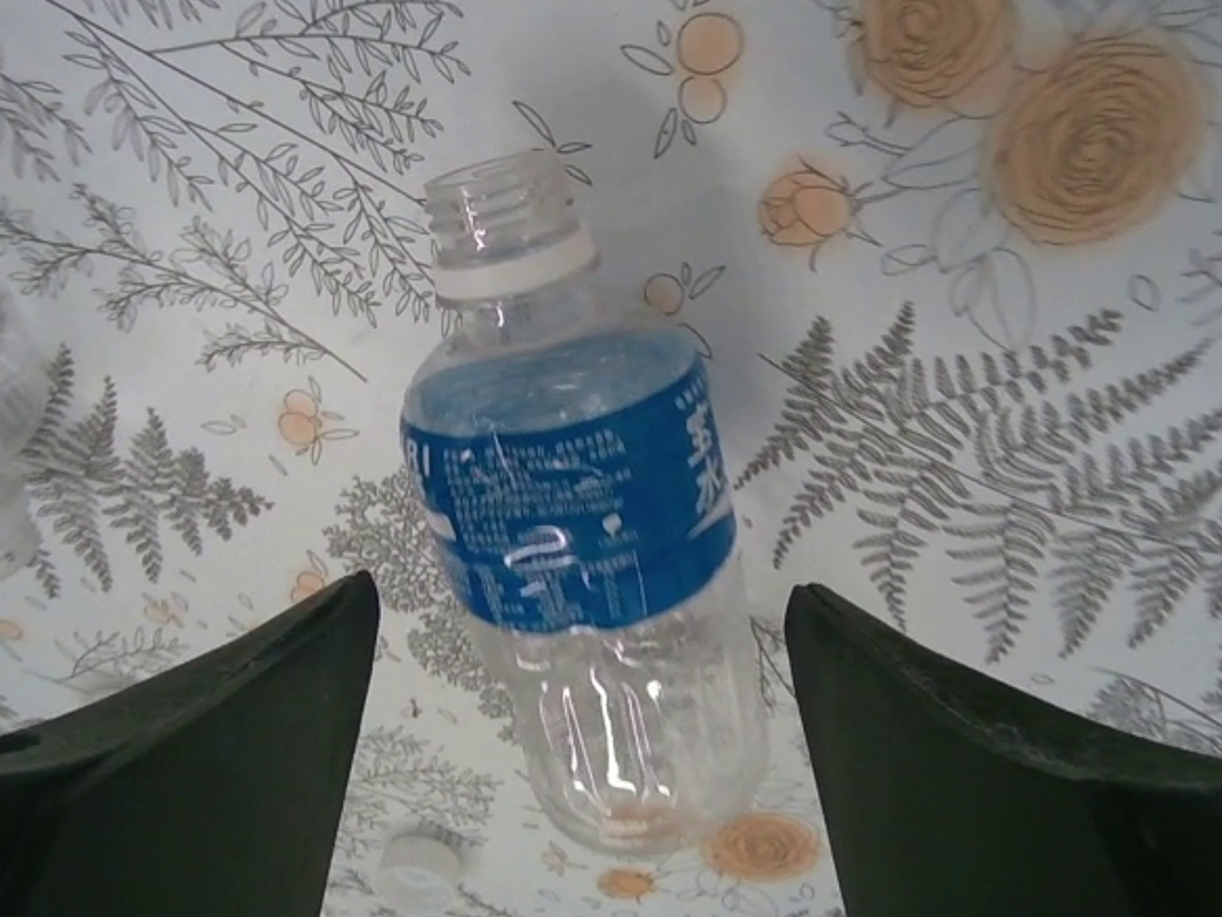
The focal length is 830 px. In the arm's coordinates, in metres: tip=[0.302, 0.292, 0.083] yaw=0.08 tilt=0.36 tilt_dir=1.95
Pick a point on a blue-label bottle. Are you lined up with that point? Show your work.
Blue-label bottle: pixel (576, 516)
Where the gripper would land: (585, 572)
Offset right in the image ≈ -0.002 m
Offset up in the image ≈ 0.012 m
Image right, in the arm's axes = (cos(yaw), sin(yaw)) = (cos(0.08), sin(0.08)) = (0.997, 0.080)
Image up, in the arm's axes = (-sin(yaw), cos(yaw)) = (-0.080, 0.997)
Move = offset right · image right + offset up · image up = -0.002 · (0.997, 0.080) + 0.012 · (-0.080, 0.997) = (-0.003, 0.012) m
Goal = tip + move = (0.302, 0.292) + (-0.003, 0.012) = (0.299, 0.304) m
Distance to move = √((-0.003)² + 0.012²) = 0.012 m
Lined up (within 0.02 m)? 0.012 < 0.02, so yes
